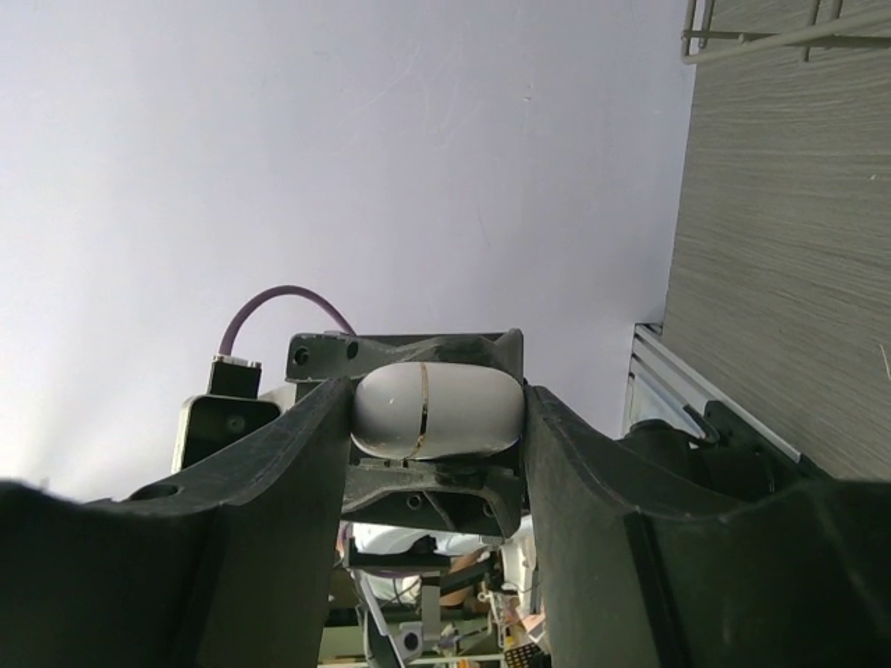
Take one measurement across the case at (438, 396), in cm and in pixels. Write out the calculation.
Actual size ≈ 2.4 cm
Opposite edges: (438, 362), (438, 458)
Apparent size = 458 − 362 = 96 px
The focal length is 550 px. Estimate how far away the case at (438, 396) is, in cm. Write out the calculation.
Distance = focal length × actual size / apparent size = 550 × 2.4 / 96 = 13.8 cm
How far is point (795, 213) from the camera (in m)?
0.440
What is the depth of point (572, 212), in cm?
70.0
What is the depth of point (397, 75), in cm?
63.2
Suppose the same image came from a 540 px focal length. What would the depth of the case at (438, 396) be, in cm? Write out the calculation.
Distance = focal length × actual size / apparent size = 540 × 2.4 / 96 = 13.5 cm
